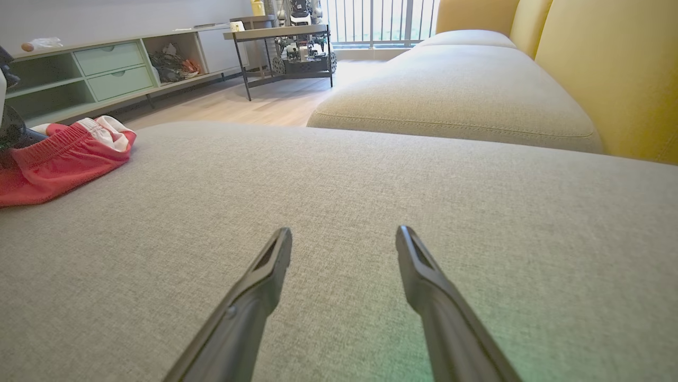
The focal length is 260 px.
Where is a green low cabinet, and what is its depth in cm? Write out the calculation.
Location: (105, 69)
Edges: (116, 41), (125, 100)
Apparent size = √((125 - 116)² + (100 - 41)²) = 60 px
Real size ≈ 38.1 cm
Depth = focal length × real size / apparent size = 260 × 38.1 / 60 = 165.1 cm
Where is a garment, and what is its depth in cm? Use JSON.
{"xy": [63, 157], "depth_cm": 23.5}
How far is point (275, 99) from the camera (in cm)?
203.8
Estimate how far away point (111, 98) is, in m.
1.71
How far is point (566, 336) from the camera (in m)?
0.10
